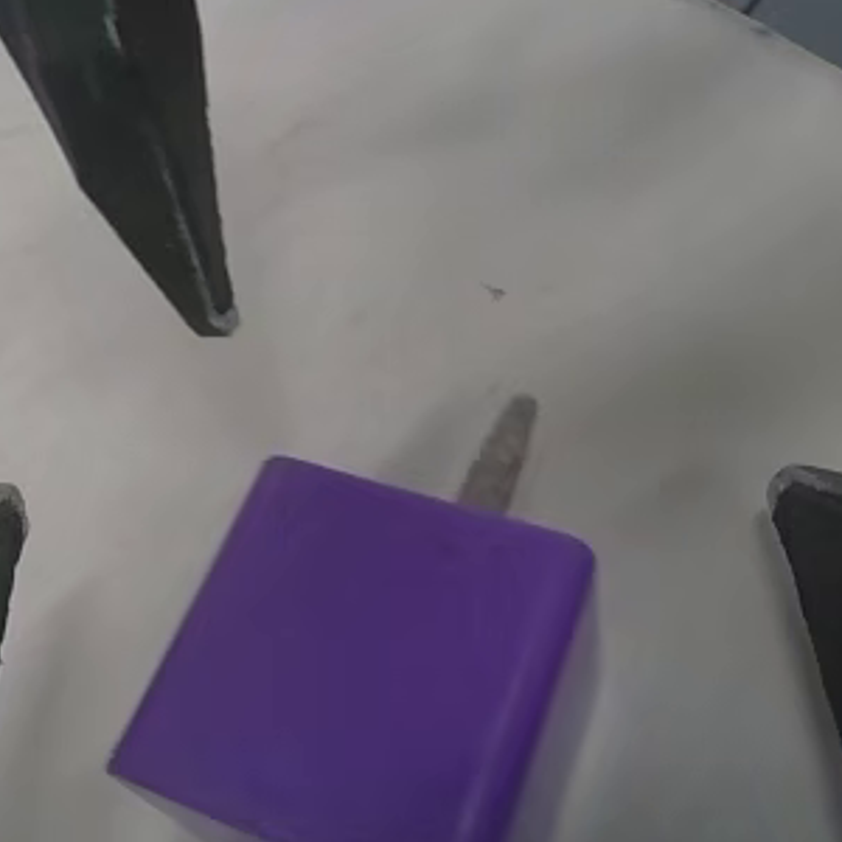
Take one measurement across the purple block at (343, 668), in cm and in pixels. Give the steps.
True span: about 2.8 cm
Edges: (188, 610), (537, 741)
Span in the image = sqrt((537 - 188)^2 + (741 - 610)^2) = 373 px
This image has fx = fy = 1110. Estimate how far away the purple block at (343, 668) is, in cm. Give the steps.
Depth = focal length * true span / span in the image = 1110 * 2.8 / 373 = 8.3 cm
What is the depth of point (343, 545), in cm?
8.9
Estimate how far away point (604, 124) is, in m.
0.142
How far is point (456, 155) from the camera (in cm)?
14.6
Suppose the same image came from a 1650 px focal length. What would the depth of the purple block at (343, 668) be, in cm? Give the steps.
Depth = focal length * true span / span in the image = 1650 * 2.8 / 373 = 12.4 cm
